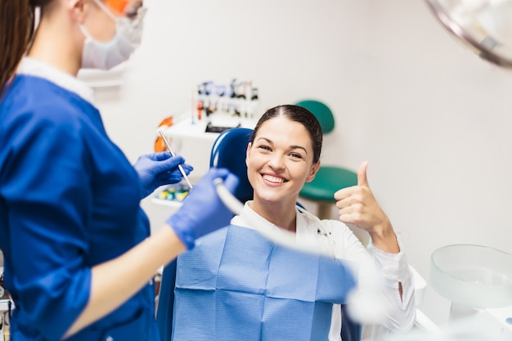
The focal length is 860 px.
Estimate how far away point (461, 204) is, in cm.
266.6
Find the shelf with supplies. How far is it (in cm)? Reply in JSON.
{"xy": [200, 138], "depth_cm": 286.9}
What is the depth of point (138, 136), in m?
3.23
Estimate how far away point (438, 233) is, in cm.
281.2
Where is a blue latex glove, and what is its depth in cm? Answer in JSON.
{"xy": [203, 208], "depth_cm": 140.9}
